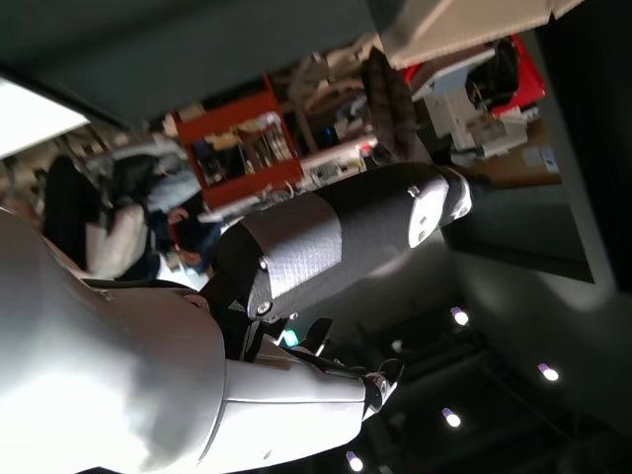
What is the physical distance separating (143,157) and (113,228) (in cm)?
37.9

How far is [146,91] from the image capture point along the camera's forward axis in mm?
415

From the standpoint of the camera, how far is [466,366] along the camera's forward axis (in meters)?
5.586

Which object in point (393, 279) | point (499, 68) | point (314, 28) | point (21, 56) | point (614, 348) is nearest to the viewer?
point (21, 56)

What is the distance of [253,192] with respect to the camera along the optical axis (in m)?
1.526

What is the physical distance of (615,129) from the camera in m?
2.566

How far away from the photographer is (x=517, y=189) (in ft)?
14.280

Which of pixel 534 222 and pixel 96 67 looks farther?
pixel 534 222

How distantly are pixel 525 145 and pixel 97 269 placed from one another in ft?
13.533

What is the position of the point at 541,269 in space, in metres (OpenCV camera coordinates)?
(2.317, 0.307, 4.010)

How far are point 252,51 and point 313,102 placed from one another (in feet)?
6.222

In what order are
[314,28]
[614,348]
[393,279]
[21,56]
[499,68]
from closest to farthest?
[21,56] < [314,28] < [499,68] < [614,348] < [393,279]

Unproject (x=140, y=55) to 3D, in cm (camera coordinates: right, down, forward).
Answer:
(-15.8, -16.3, 34.0)

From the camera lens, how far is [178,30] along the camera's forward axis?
0.322 meters

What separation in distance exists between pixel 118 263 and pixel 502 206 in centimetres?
433.9

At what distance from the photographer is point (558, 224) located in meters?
3.924

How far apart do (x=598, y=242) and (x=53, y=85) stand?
372.0 centimetres

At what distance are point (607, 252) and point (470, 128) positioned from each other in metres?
1.674

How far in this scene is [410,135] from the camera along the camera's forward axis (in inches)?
87.38

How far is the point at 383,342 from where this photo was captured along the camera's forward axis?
613.3cm

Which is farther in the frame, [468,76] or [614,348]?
[614,348]

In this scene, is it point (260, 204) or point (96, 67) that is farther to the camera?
point (260, 204)

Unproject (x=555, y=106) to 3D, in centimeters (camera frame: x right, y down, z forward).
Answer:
(171.2, -96.7, 278.2)
